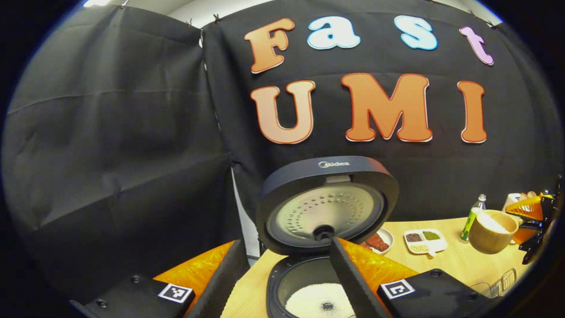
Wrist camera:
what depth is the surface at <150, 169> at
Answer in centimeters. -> 56.2cm
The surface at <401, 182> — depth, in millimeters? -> 687mm
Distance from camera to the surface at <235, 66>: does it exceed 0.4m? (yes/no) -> Yes
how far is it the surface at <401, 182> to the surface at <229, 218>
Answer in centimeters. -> 95.6cm
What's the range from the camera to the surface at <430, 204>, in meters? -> 0.635m
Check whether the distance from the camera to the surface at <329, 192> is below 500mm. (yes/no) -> Yes
